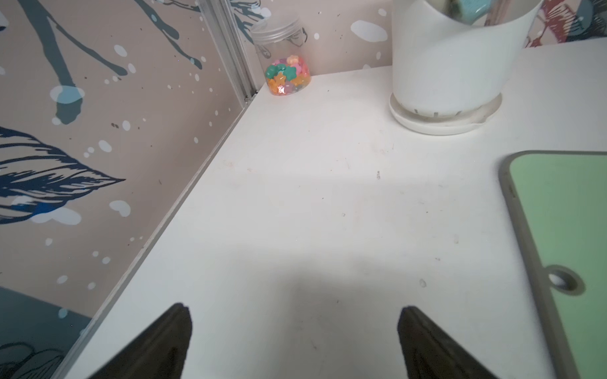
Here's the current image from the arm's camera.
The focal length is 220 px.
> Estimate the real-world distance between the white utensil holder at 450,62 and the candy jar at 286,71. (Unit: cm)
27.4 centimeters.
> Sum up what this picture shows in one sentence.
A gripper's view of a white tabletop holding a clear jar of colorful bits, a white pot on a saucer and a green board with a grey rim.
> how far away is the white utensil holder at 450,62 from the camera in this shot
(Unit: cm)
20.8 centimeters.
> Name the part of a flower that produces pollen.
The anther, part of the stamen
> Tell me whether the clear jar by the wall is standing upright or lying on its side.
The clear jar is standing upright.
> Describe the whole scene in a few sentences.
A mostly bare white surface sits beside a wall covered in a beige pattern with dark blue leaves and white spots. At the back are a clear jar of small colorful pieces and a white pot on a saucer, and a green board with a grey border lies on the right. Two dark gripper fingers reach in from the bottom edge.
